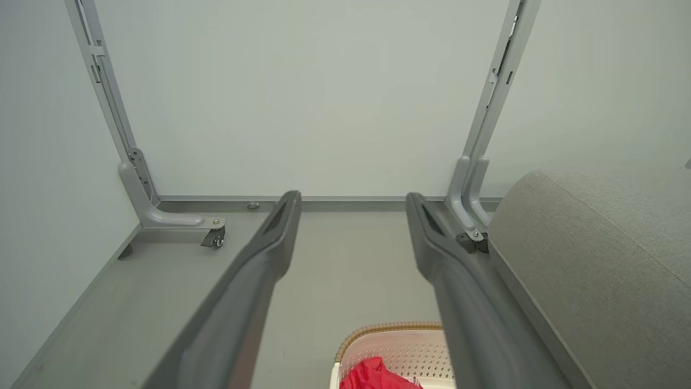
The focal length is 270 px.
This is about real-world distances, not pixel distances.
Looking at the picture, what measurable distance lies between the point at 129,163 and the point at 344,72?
22.24 inches

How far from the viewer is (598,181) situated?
0.51 meters

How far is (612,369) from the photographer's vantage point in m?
0.37

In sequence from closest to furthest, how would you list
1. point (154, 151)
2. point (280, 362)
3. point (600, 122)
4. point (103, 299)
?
point (280, 362)
point (103, 299)
point (154, 151)
point (600, 122)

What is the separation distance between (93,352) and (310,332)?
0.43 m

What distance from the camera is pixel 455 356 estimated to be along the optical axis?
6.4 centimetres

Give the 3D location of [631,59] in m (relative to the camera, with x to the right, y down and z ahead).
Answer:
(0.831, -0.367, 0.724)

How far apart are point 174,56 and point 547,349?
1035 millimetres

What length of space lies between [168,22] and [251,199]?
498 mm

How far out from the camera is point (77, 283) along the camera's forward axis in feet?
1.58

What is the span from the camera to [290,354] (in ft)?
1.72

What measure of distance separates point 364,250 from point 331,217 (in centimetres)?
17.9

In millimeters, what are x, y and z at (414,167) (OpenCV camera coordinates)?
(216, -56, 848)

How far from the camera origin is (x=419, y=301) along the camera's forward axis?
0.65 metres

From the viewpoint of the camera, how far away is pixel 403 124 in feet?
2.51

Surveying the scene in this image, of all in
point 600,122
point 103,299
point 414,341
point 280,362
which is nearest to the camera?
point 414,341

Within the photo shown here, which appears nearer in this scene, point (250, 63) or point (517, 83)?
point (250, 63)

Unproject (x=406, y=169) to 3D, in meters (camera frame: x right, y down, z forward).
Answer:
(0.192, -0.051, 0.847)

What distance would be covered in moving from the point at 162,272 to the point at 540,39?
1.16 metres

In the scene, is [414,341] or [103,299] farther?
[103,299]

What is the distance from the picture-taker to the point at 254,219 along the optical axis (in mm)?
857

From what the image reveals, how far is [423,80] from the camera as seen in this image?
0.70 metres
